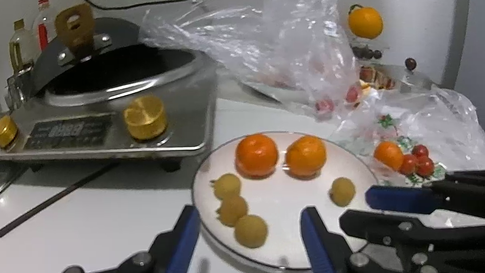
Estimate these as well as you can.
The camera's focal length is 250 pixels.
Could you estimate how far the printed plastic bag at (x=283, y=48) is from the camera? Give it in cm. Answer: Maybe 35.4cm.
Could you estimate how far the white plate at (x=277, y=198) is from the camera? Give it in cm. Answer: Maybe 23.5cm.
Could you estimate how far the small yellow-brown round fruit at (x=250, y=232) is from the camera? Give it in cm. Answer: Maybe 17.8cm.
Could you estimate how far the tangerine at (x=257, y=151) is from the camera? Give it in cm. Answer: Maybe 24.0cm.
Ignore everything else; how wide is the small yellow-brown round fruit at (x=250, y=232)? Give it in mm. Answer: Somewhere near 26mm.
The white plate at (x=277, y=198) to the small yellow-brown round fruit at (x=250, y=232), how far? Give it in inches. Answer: 2.6in
